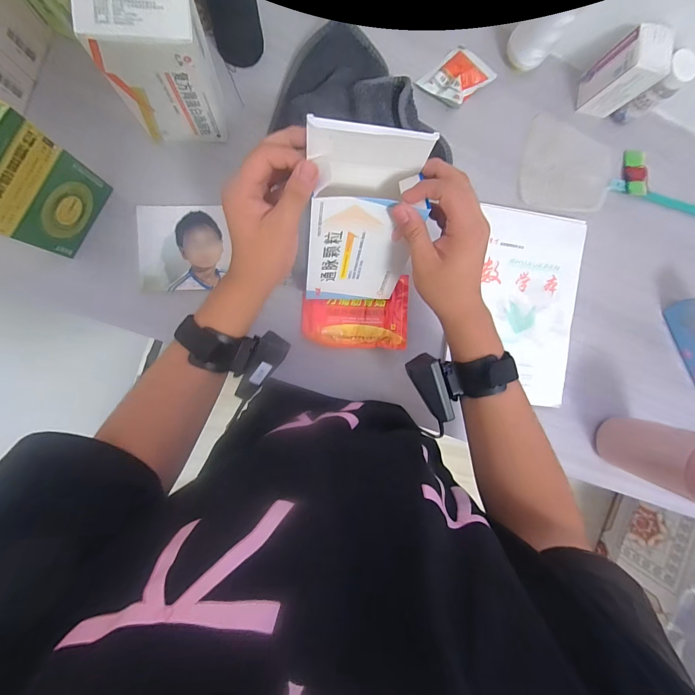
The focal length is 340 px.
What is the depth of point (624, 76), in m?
0.411
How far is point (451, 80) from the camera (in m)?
0.431
